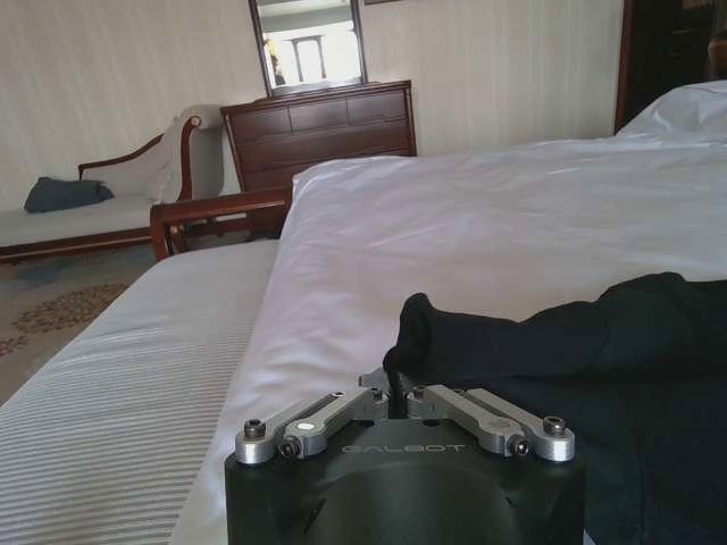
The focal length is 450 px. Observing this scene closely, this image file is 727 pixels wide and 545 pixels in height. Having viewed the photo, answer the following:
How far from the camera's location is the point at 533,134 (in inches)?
129.58

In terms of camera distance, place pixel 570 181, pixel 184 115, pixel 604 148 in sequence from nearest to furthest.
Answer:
pixel 570 181 → pixel 604 148 → pixel 184 115

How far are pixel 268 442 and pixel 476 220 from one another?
57.2 centimetres

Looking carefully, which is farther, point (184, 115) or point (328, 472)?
point (184, 115)

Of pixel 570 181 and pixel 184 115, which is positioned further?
pixel 184 115

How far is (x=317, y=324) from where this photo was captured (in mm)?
427

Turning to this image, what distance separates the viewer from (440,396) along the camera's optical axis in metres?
0.165

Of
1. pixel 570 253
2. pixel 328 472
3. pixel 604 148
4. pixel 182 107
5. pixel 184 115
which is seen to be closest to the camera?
pixel 328 472

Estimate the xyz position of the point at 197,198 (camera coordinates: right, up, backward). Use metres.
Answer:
(-0.993, 0.475, -2.635)

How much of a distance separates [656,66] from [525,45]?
873 millimetres

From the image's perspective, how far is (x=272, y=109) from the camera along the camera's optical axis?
2676mm

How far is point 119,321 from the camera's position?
3.080ft

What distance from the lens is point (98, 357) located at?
0.806 meters

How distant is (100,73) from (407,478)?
3.620m

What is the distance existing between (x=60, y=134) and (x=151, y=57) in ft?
2.731

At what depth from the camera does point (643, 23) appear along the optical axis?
2947 millimetres

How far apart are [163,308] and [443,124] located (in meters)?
2.719

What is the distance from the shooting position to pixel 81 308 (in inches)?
88.88

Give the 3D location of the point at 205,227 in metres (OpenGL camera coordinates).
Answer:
(-1.167, 0.372, -3.253)

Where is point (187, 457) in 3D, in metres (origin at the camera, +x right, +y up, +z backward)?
(-0.217, -0.218, -0.545)

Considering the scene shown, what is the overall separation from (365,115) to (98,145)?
6.195ft

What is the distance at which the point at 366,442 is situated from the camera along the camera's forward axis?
5.18 inches

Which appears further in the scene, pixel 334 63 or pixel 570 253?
pixel 334 63
